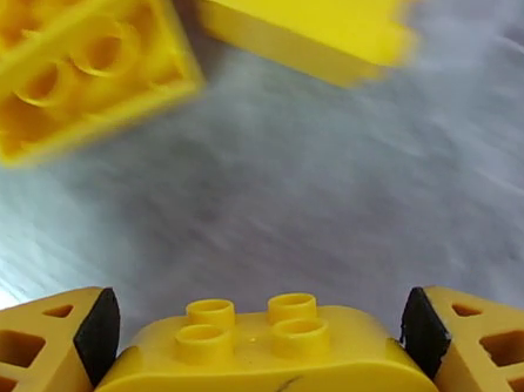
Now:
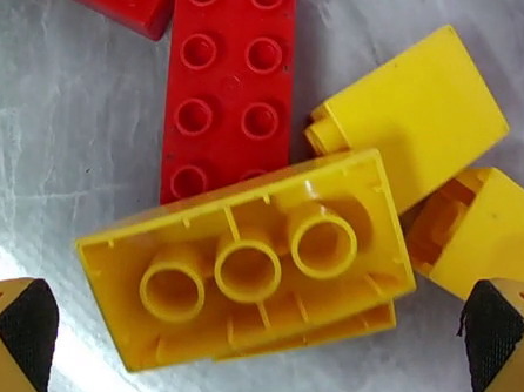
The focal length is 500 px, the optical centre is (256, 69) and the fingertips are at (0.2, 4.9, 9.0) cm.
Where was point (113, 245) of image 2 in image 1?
out of view
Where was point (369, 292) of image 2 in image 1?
out of view
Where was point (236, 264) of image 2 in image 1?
out of view
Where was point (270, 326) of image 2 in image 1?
[4, 55]
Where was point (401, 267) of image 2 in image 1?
out of view
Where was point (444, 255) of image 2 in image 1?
out of view
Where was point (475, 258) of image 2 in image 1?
out of view
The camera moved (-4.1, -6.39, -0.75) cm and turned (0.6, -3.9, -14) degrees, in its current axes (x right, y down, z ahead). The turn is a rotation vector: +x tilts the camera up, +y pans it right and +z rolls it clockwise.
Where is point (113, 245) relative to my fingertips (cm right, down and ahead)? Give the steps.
Match in image 1: out of view, so can't triangulate
Depth by eye ≈ 9.2 cm
Right of the camera ≈ -2.8 cm
Down from the camera ≈ 3.5 cm
From the fingertips = (right, down, depth) − fingertips = (-2.8, 3.5, 9.2) − (0.2, 4.9, 9.0) = (-3.0, -1.4, 0.2) cm
Between the fingers? maybe
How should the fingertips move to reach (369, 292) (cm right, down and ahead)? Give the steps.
Match in image 1: out of view, so can't triangulate
Depth by eye ≈ 9.2 cm
Right of the camera ≈ 2.3 cm
Down from the camera ≈ 4.6 cm
From the fingertips = (right, down, depth) − fingertips = (2.3, 4.6, 9.2) − (0.2, 4.9, 9.0) = (2.1, -0.3, 0.2) cm
Between the fingers? maybe
